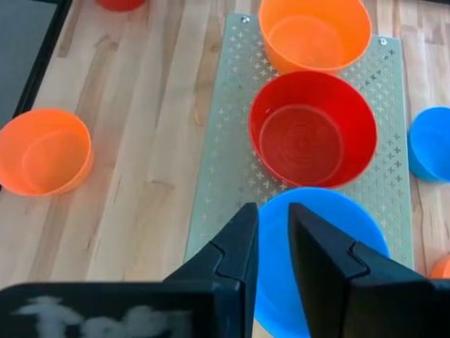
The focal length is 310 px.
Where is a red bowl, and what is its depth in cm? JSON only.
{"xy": [311, 118], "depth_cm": 32.0}
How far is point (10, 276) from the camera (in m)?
0.377
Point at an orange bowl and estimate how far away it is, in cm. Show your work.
Position in the image: (315, 32)
Endpoints: (262, 37), (370, 37)
Size in the image = 370 − 262 = 108 px
True size ≈ 11.3 cm
Distance = focal length × true size / size in the image = 310 × 11.3 / 108 = 32.4 cm
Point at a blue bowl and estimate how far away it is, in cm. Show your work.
Position in the image: (449, 155)
Endpoints: (448, 108), (448, 181)
Size in the image = 181 − 108 = 73 px
True size ≈ 11.2 cm
Distance = focal length × true size / size in the image = 310 × 11.2 / 73 = 47.6 cm
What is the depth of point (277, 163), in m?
0.301
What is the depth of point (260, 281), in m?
0.264
